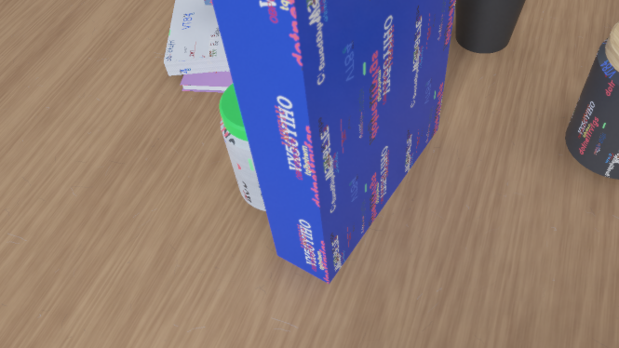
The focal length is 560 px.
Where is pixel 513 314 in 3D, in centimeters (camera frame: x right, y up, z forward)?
(15.4, -10.6, 41.7)

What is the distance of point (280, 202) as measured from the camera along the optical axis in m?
0.392

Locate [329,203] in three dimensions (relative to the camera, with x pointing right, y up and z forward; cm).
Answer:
(1.3, -2.0, 37.5)

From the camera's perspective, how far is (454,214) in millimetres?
478

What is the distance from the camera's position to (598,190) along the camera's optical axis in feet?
1.578

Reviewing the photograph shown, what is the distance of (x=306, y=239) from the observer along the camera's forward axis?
1.348ft

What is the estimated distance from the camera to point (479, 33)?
0.584m

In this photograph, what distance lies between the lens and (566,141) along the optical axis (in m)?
0.508

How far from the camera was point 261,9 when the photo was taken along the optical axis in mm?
261

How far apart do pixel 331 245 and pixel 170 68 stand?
302 mm

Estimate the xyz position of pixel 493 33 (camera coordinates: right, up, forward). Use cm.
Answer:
(19.1, 14.5, 58.1)

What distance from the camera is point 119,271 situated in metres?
0.472

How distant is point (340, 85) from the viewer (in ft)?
1.039
